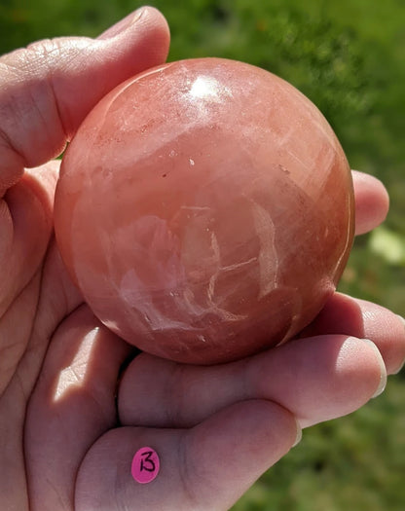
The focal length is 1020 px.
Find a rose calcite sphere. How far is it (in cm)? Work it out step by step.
Pixel: (203, 210)
Edges: (201, 58), (212, 362)
Span in the image = sqrt((212 - 201)**2 + (362 - 58)**2) = 304 px
Real span ~ 7.6 cm
Distance from the camera = focal length * real span / span in the image = 1020 * 7.6 / 304 = 25.5 cm
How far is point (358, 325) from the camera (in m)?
0.292
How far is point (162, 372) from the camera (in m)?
0.299
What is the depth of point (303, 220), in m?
0.252
